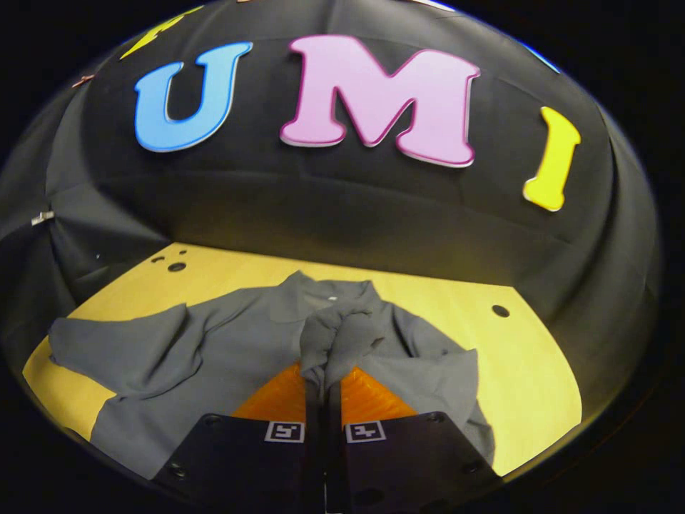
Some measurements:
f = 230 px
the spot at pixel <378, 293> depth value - 49 centimeters.
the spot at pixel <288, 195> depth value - 45 centimeters.
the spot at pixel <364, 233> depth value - 51 centimeters.
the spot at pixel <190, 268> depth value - 49 centimeters.
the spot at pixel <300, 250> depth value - 56 centimeters.
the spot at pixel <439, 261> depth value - 54 centimeters.
